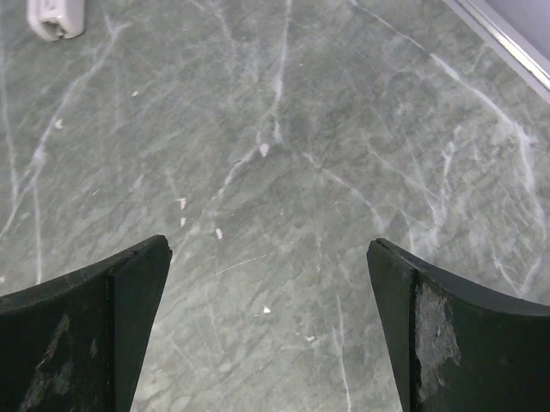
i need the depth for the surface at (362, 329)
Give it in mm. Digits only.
229
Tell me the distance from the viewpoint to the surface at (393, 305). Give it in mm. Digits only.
119
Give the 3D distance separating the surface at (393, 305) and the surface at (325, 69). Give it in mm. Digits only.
219
